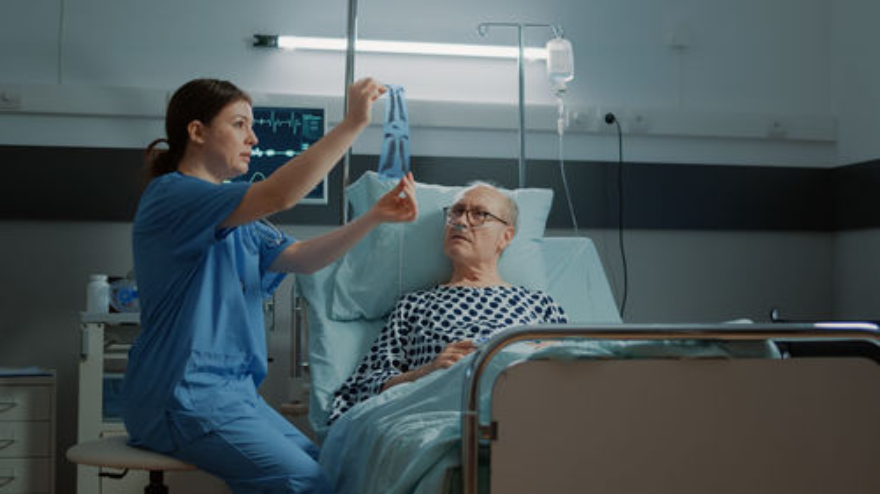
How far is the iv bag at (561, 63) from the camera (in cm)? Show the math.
Endpoints: (558, 36), (561, 90)
Actual size ≈ 18.9 cm
Size in pixels = √((561 − 558)² + (90 − 36)²) = 54 px
Focal length ≈ 970 px
Distance = focal length × actual size / size in pixels = 970 × 18.9 / 54 = 339.5 cm
